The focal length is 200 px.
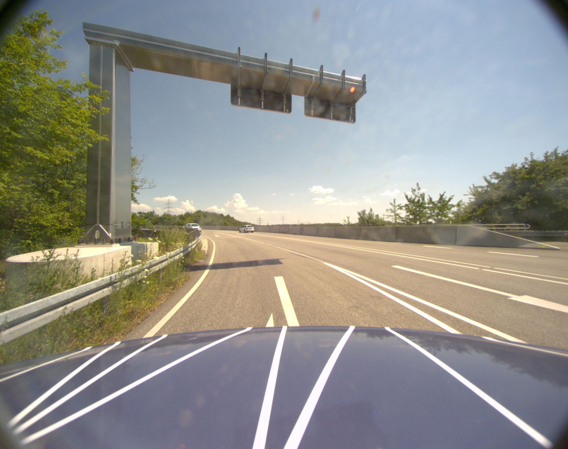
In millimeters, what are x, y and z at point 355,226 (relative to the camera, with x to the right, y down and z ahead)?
(7975, -13, 22495)

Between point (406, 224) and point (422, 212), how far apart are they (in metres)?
2.12

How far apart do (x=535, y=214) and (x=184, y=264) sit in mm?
21227

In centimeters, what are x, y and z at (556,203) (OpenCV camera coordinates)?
(1698, -147, 1250)

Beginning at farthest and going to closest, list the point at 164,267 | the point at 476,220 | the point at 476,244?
1. the point at 476,220
2. the point at 476,244
3. the point at 164,267

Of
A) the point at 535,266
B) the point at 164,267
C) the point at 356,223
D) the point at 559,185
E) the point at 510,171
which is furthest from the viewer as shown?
the point at 356,223

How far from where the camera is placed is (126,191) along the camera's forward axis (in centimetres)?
731

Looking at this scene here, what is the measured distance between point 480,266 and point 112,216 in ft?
40.6

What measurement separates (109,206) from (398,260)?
35.2 ft

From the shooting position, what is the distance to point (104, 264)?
533 centimetres

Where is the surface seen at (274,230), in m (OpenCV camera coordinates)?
(-2.04, 0.71, 36.31)

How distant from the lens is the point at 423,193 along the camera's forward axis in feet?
59.1

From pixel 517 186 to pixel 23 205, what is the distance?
27865 millimetres

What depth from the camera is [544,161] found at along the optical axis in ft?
47.4

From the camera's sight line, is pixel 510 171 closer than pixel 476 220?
Yes

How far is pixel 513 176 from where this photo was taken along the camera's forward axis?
14904 millimetres

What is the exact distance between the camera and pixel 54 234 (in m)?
8.81

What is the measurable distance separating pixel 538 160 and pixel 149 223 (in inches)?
1222

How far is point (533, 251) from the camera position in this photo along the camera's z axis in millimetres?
9297

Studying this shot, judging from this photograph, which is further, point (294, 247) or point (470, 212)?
point (470, 212)

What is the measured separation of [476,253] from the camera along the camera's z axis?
9.17m

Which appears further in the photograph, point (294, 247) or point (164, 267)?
point (294, 247)

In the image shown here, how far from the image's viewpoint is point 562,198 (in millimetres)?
13255
